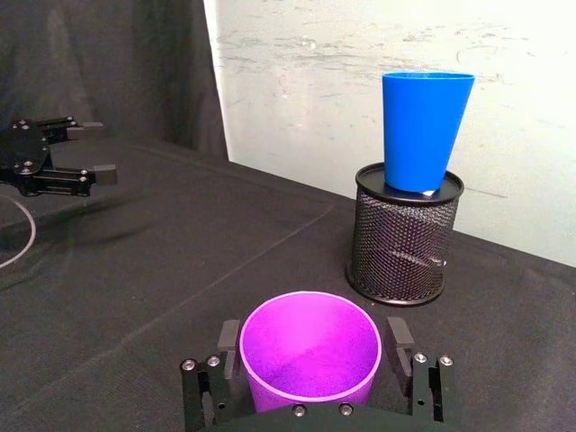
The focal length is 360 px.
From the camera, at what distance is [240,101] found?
3.262 ft

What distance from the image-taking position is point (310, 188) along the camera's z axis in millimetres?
532

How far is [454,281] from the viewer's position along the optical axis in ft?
1.075

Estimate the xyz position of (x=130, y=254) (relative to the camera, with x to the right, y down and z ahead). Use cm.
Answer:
(-16.5, 4.0, 37.2)

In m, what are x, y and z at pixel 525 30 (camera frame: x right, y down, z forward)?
(0.347, -0.272, 0.512)

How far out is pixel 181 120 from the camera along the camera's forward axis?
93.5 centimetres

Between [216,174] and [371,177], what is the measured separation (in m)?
0.345

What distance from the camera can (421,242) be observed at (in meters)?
0.271

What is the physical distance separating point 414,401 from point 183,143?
93.8 centimetres

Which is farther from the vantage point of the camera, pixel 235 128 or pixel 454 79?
pixel 235 128

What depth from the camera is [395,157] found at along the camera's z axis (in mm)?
267

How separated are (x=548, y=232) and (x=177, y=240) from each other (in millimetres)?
591

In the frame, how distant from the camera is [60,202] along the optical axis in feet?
1.623

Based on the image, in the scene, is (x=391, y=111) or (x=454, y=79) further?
(x=391, y=111)

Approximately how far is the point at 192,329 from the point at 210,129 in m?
0.826

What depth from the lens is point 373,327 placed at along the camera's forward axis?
152mm

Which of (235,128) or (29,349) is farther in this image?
(235,128)

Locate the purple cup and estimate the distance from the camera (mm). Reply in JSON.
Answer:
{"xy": [310, 355], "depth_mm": 196}
